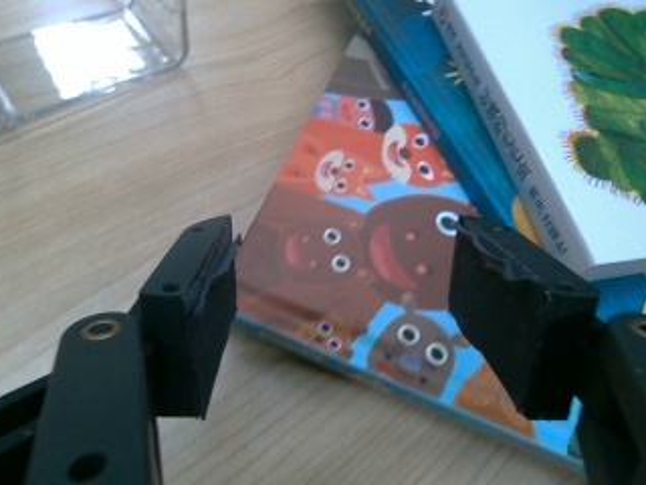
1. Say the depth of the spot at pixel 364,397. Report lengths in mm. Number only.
140
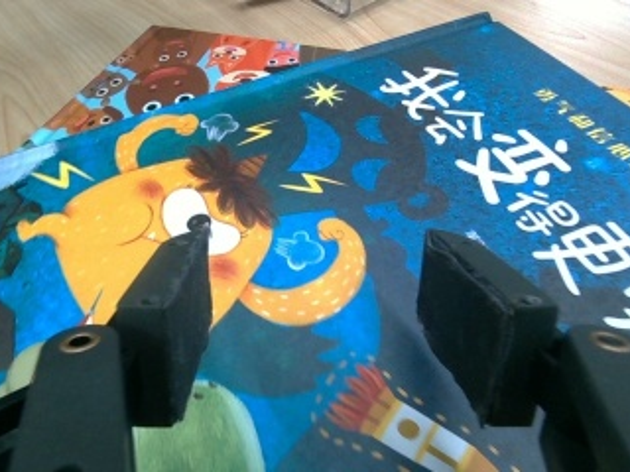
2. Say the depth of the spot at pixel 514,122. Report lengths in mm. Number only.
170
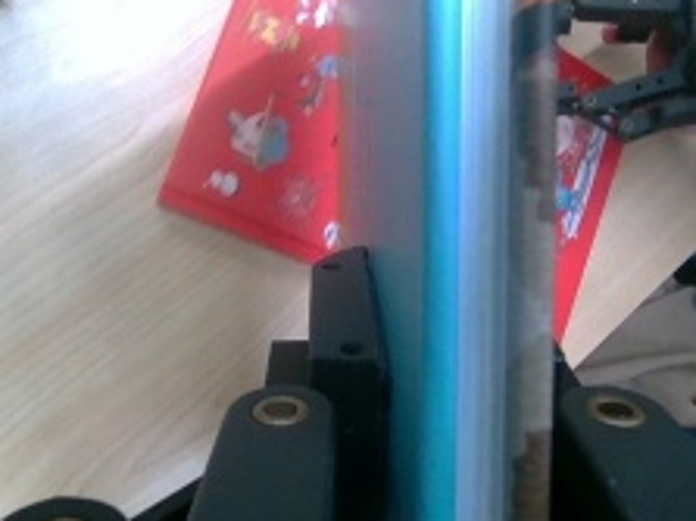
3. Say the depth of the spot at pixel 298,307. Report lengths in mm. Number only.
350
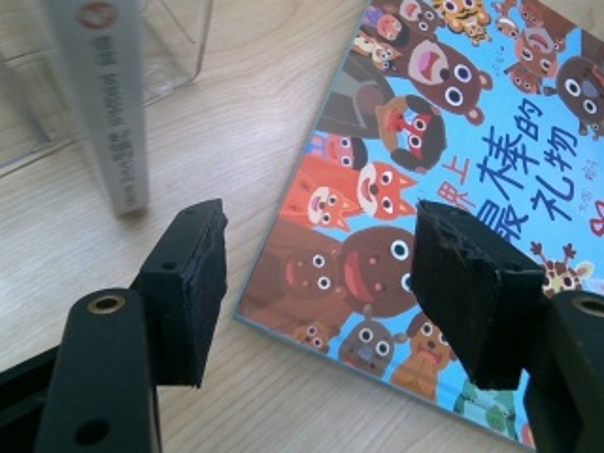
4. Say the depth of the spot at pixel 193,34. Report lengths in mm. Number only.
215
